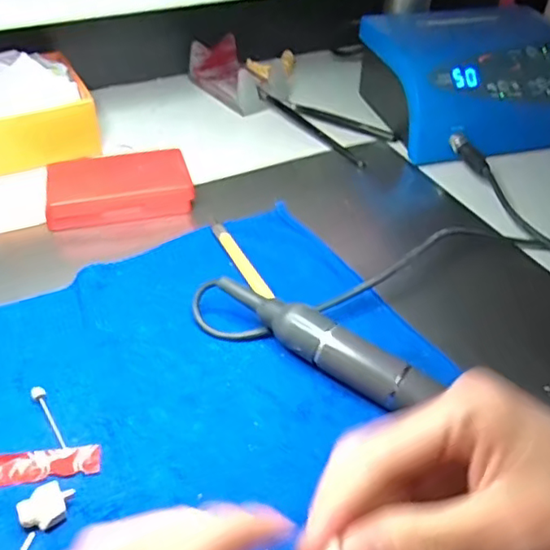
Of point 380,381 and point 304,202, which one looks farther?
point 304,202

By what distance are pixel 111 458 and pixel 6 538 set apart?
0.183ft

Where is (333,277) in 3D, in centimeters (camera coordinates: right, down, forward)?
(4.0, 0.1, 39.9)

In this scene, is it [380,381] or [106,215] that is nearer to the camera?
[380,381]

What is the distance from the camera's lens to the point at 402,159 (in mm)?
532

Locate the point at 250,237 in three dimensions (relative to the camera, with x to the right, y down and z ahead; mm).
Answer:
(-17, -27, 419)

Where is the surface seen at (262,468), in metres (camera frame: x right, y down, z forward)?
(-0.006, 0.098, 0.293)

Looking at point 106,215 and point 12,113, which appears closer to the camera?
point 106,215

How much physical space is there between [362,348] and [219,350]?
8.6cm

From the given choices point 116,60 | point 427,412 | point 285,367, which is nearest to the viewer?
point 427,412

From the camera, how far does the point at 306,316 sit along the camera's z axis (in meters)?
0.332

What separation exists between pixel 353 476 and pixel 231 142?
419 millimetres

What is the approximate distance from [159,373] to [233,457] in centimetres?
6.9

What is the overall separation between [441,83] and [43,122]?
34.1cm

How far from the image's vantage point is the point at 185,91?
0.619 metres

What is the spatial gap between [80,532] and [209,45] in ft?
1.672

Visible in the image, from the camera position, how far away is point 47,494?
0.266 meters

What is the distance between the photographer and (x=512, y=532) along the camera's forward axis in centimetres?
19.3

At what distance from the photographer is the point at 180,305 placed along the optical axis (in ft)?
1.231

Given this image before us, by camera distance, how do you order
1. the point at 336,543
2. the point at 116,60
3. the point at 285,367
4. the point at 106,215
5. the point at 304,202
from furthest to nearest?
the point at 116,60 > the point at 304,202 > the point at 106,215 > the point at 285,367 > the point at 336,543

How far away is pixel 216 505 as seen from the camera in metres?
0.278

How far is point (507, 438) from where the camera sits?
8.21 inches

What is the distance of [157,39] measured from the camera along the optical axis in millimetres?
606
